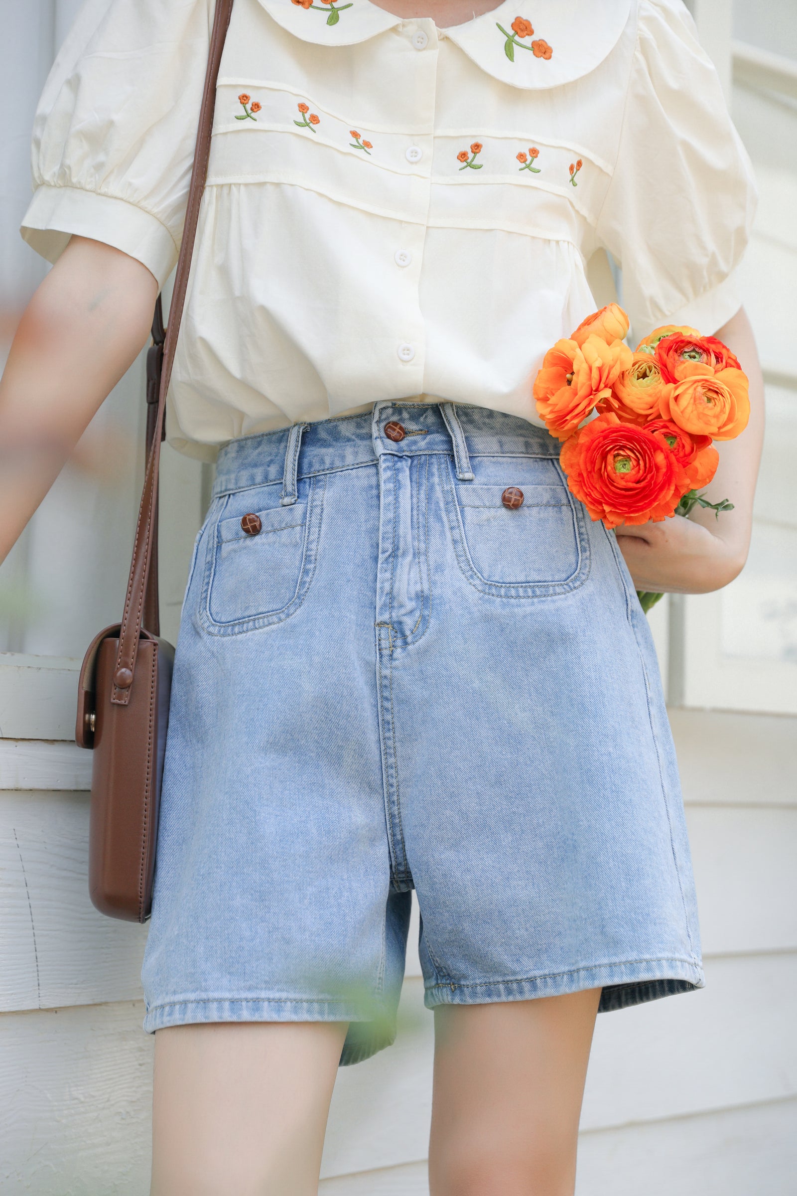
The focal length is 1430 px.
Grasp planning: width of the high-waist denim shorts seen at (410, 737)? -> Around 42.3 cm
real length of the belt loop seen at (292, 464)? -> Around 5.9 cm
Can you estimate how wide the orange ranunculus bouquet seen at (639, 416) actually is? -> Around 13.3 cm
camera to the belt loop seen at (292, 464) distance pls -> Around 100.8 cm
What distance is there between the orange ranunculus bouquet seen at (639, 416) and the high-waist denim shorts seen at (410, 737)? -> Around 27.5 cm
